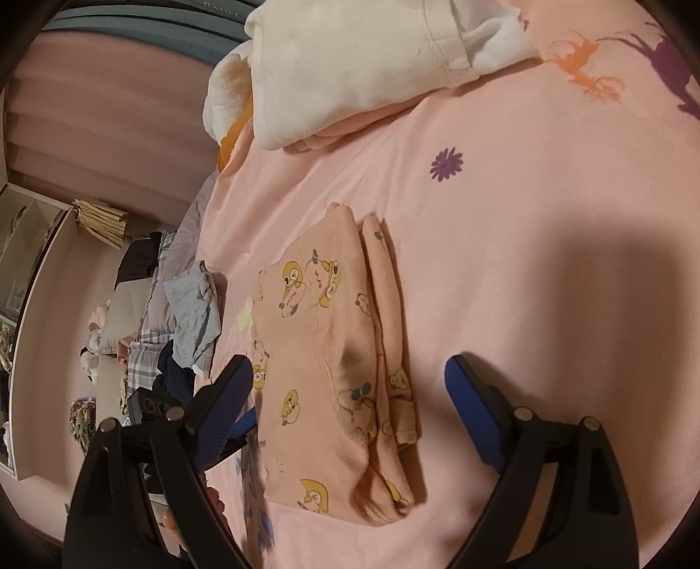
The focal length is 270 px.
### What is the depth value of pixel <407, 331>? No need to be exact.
Roughly 14 cm

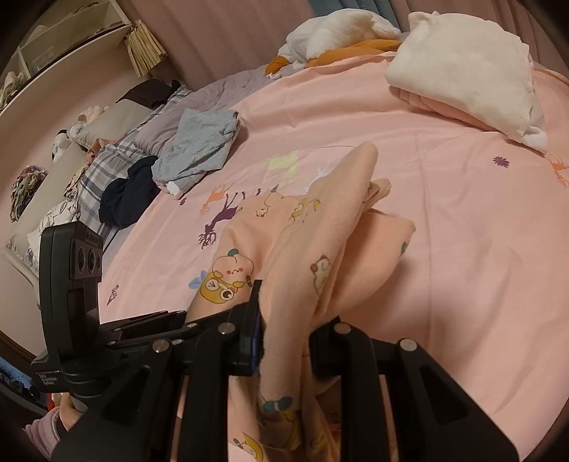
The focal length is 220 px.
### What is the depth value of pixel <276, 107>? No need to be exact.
Roughly 44 cm

